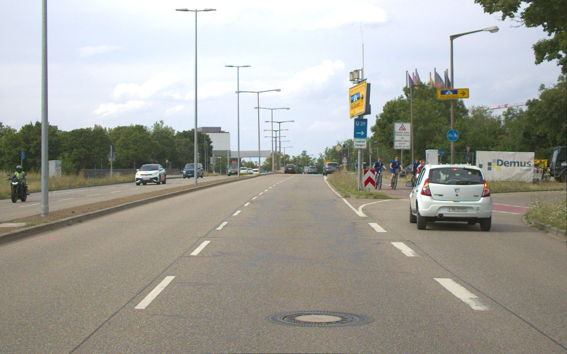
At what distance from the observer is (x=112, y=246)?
1833 cm

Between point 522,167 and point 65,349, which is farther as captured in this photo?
point 522,167

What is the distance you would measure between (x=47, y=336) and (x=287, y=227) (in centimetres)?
1534

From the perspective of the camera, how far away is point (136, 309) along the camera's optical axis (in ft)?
34.8

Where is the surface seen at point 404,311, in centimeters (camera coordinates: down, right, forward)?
(143, 127, 1050)

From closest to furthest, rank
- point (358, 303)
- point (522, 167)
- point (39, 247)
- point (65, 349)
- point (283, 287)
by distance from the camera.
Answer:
point (65, 349)
point (358, 303)
point (283, 287)
point (39, 247)
point (522, 167)

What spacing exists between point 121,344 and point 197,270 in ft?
19.9

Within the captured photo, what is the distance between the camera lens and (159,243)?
1926cm

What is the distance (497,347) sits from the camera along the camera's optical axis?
843 centimetres

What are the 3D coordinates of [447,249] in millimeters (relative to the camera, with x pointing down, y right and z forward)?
(1379, 3032, 18520)

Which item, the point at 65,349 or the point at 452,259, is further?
the point at 452,259

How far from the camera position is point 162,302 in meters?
11.1

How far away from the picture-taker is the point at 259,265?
1529 centimetres

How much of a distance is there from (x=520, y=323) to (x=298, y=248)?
883 centimetres

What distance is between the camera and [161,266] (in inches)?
590

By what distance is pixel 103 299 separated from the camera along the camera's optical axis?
441 inches

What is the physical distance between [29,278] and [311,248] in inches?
247

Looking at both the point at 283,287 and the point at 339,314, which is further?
the point at 283,287

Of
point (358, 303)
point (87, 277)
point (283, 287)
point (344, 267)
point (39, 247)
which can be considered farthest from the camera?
point (39, 247)

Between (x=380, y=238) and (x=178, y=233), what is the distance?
14.4 ft

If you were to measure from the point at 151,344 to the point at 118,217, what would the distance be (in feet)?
65.6

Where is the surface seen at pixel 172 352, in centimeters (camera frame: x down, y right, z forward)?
(143, -88, 811)

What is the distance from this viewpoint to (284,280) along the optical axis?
13196mm
